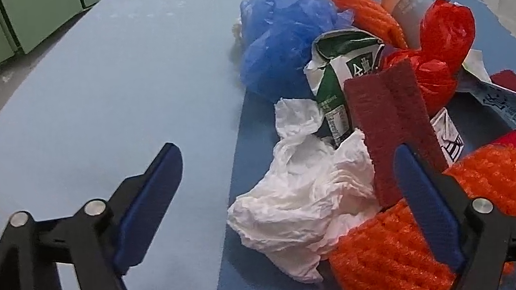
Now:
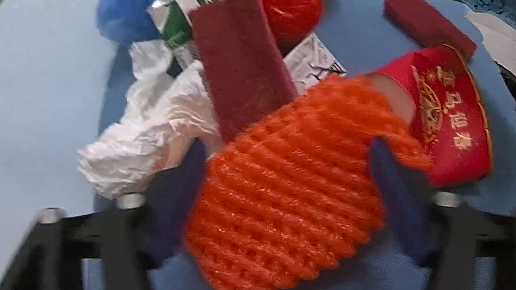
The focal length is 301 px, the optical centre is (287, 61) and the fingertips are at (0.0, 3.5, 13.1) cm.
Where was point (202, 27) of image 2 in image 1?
[363, 97]
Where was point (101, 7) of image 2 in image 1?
[250, 59]
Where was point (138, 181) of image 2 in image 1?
[310, 240]
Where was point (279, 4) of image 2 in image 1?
[423, 81]
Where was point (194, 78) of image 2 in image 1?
[360, 146]
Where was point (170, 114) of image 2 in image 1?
[335, 178]
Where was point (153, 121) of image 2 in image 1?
[317, 183]
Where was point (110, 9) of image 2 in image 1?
[258, 62]
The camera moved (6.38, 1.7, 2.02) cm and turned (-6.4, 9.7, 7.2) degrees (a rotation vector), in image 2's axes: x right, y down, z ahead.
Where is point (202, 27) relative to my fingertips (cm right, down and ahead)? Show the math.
In image 1: (363, 97)
Lens distortion: small
Corrected for the turn = (363, 97) rotated by (6.4, -9.7, -7.2) degrees = (312, 56)
Shift in x = 312 - 202 = 110 px
Pixels from centre = 312 - 287 = 25 px
Depth = (focal length * move right - pixels from centre * move ahead) / shift = (301 * 6.38 - 25 * 2.02) / 110 = (1920.38 - 50.5) / 110 = 1869.88 / 110 = 17.0 cm
Right of the camera = (x - centre x) * depth / focal length = (202 - 287) * 17.0 / 301 = -4.8 cm
Down from the camera = (y - centre y) * depth / focal length = (27 - 61) * 17.0 / 301 = -1.9 cm
Offset = (right, down, depth) - fingertips = (-4.8, -1.9, 17.0) - (0.0, 3.5, 13.1) = (-4.8, -5.4, 3.9) cm
Between the fingers? no
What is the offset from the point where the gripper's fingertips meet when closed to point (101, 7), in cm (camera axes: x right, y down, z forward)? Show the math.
In image 1: (250, 59)
Lens distortion: too large to triangulate
Depth by eye: about 16.8 cm
Right of the camera: about -12.2 cm
Down from the camera: about -3.6 cm
Offset = (right, down, depth) - fingertips = (-12.2, -3.6, 16.8) - (0.0, 3.5, 13.1) = (-12.2, -7.1, 3.7) cm
Between the fingers? no
